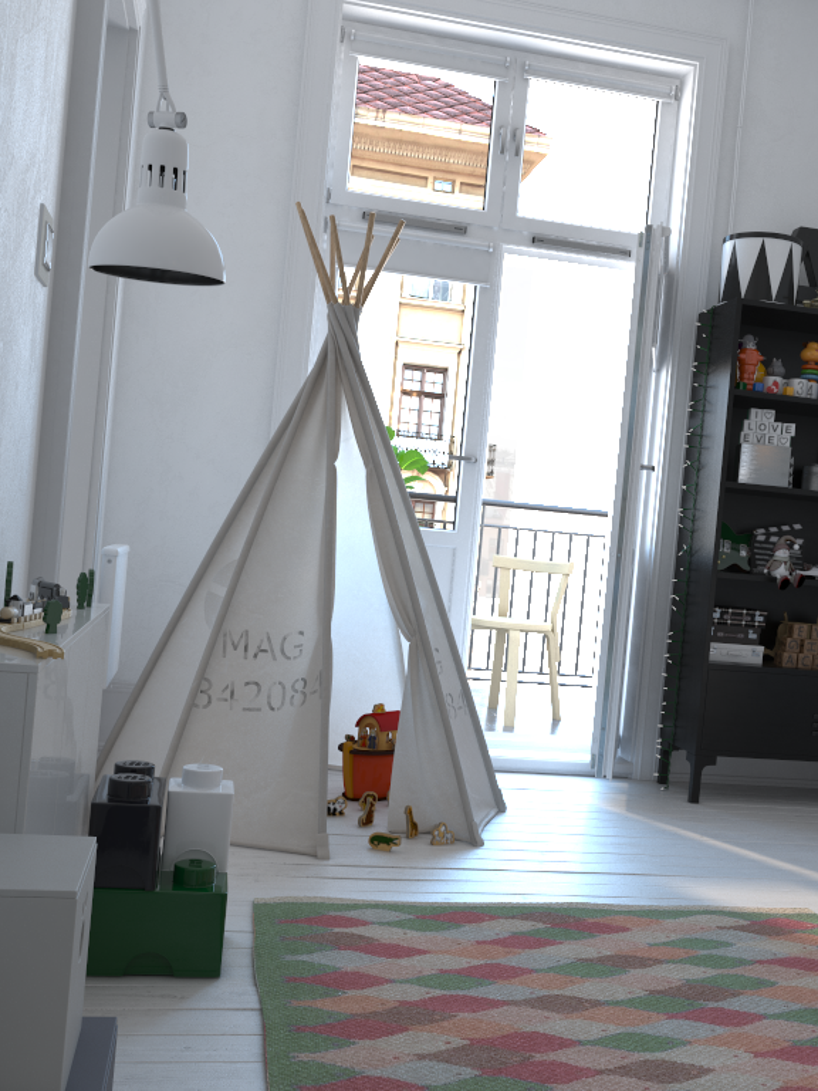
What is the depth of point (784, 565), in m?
4.155
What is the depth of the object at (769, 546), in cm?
448.9
